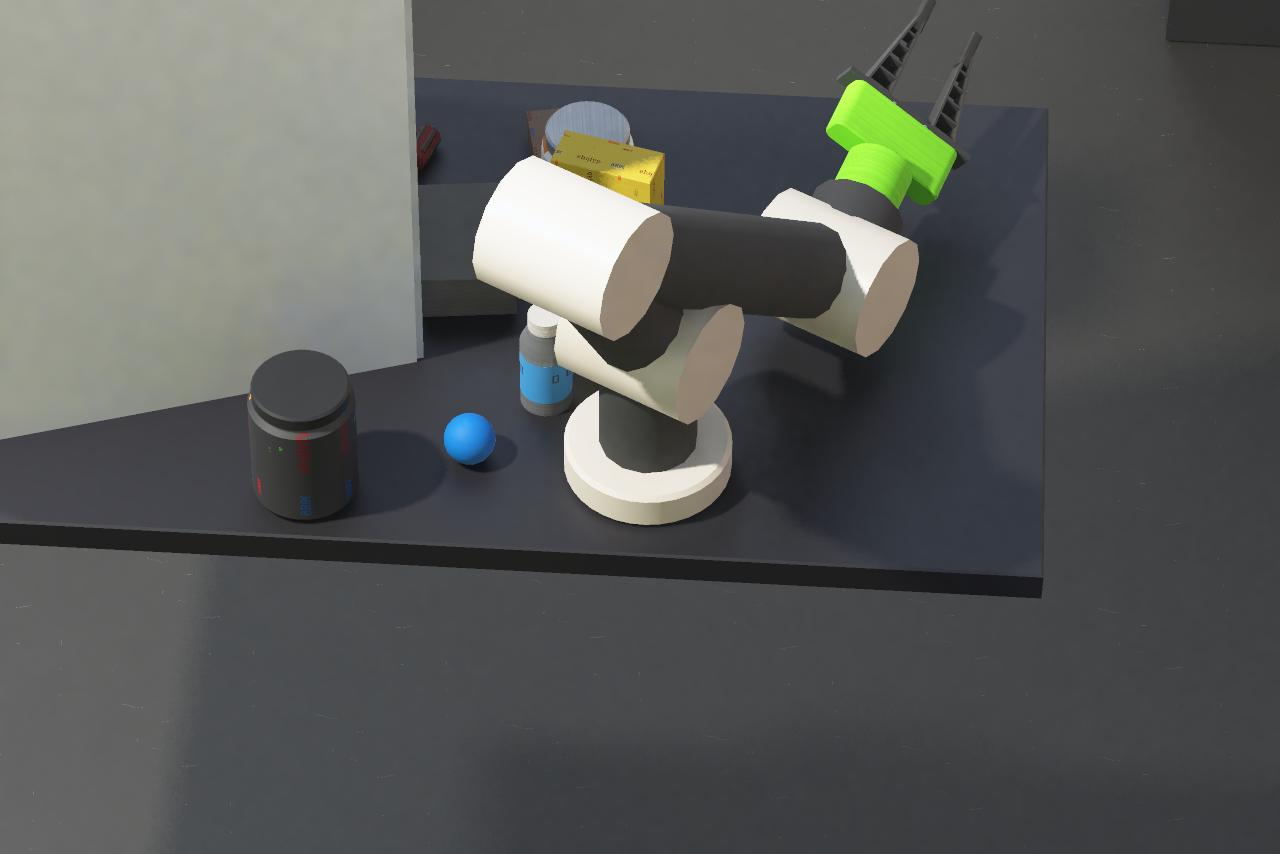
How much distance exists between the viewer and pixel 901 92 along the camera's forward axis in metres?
5.728

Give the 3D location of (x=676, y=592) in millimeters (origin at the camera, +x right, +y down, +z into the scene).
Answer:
(38, 172, 5208)

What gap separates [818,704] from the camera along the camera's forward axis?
5.106 meters

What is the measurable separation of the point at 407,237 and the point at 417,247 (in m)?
0.020

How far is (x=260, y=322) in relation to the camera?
4156mm

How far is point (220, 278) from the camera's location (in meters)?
4.107

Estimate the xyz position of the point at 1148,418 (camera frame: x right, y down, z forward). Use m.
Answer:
(0.547, -0.009, 5.382)

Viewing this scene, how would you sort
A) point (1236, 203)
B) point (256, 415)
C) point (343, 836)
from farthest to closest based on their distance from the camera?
1. point (1236, 203)
2. point (343, 836)
3. point (256, 415)

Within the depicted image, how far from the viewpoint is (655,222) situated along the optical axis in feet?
12.487

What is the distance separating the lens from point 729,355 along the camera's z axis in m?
4.058

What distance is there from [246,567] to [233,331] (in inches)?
43.20

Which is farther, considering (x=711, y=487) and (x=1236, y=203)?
(x=1236, y=203)

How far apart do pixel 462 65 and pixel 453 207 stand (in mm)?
1468

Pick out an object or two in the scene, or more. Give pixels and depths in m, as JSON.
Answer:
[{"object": "jar", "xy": [303, 435], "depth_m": 4.038}, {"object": "box", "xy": [453, 252], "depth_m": 4.266}]

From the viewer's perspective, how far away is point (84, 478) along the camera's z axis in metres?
4.146

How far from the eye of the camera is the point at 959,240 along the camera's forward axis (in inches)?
171.04

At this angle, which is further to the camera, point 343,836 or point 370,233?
point 343,836

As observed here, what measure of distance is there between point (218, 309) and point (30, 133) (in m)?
0.271
